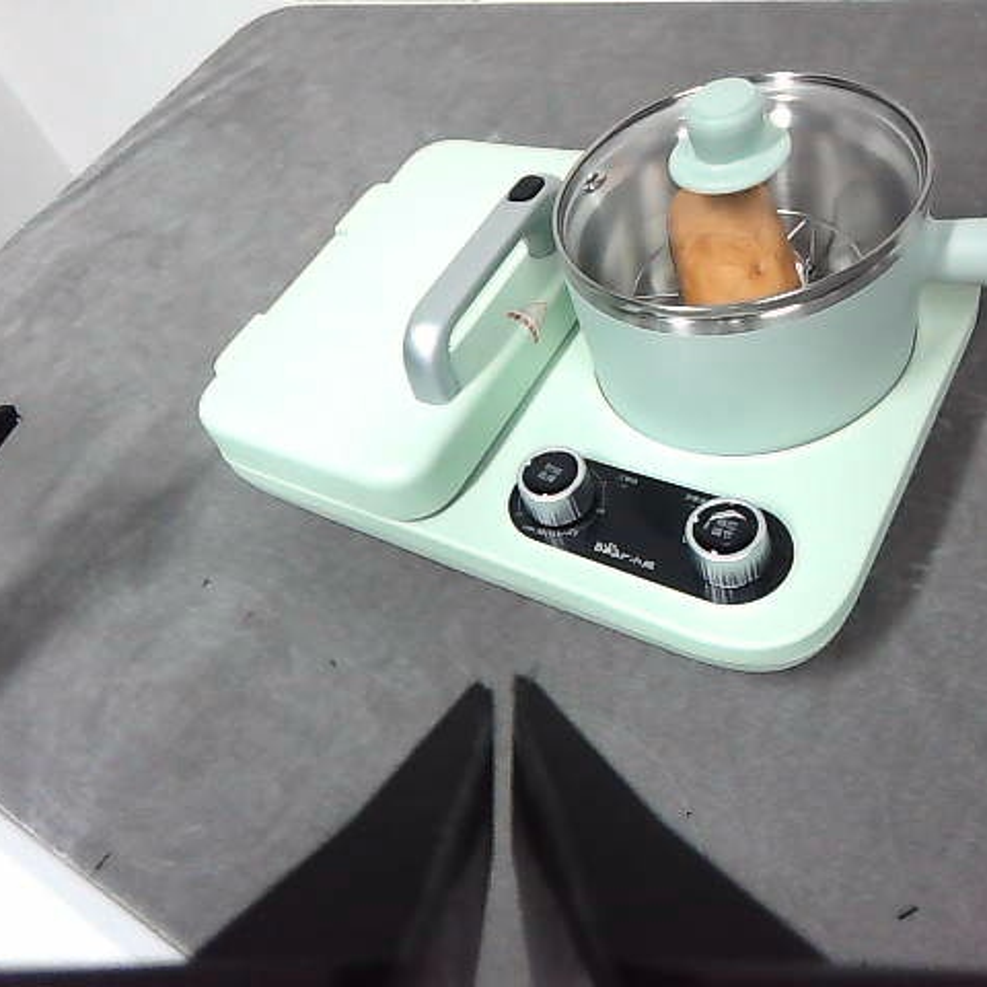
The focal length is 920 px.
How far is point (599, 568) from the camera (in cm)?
40.9
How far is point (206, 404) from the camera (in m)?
0.508
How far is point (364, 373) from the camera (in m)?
0.480
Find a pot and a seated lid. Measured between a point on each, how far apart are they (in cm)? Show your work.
Pot: pixel (761, 350), depth ≈ 36.9 cm
Seated lid: pixel (741, 177), depth ≈ 37.4 cm
Gap across the image ≈ 7.1 cm
Depth gap = 37.4 - 36.9 = 0.5 cm
Straight-line distance = √(gap across the image² + depth gap²) = √(7.1² + 0.5²) = 7.1 cm
